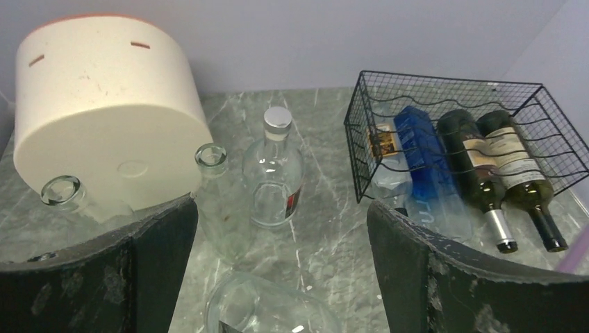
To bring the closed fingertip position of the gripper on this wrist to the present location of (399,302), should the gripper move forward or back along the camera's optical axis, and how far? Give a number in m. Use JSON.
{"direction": "back", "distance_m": 0.043}

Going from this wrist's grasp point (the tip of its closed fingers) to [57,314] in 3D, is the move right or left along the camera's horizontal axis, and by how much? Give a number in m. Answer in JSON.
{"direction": "left", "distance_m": 0.041}

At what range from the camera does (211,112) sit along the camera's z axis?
0.65m

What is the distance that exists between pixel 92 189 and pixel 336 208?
1.257 feet

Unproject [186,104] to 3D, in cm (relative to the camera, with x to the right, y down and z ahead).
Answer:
(-13.5, -8.1, 37.6)

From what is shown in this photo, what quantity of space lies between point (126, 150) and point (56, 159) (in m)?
0.07

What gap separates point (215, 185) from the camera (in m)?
0.30

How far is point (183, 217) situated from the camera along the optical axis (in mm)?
128

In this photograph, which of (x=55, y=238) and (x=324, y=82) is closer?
(x=55, y=238)

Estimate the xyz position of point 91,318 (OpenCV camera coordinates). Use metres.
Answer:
(-0.047, 0.035, 0.069)

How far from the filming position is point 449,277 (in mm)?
74

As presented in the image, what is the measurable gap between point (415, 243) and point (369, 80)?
70.2 cm

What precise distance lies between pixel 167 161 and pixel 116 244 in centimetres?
36.0

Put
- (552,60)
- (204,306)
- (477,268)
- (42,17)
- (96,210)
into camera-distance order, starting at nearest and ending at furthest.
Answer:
1. (477,268)
2. (96,210)
3. (204,306)
4. (42,17)
5. (552,60)

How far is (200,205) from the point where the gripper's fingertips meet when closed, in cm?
20.0

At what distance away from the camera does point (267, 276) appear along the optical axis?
471 mm

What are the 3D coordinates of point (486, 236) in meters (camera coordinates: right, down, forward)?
(0.355, 0.125, 0.548)

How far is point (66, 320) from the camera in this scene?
62mm

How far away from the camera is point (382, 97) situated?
72.7cm

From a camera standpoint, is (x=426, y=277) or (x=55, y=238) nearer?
(x=426, y=277)

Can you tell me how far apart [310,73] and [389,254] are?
2.066ft

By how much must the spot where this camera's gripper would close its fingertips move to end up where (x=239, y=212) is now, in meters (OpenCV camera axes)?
(-0.056, 0.033, 0.195)

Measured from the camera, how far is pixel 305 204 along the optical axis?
548 mm

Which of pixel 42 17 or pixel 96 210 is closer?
pixel 96 210

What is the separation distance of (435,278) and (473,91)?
2.804 ft

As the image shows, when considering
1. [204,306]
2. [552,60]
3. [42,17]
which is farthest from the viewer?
[552,60]

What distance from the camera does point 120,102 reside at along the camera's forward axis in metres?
0.32
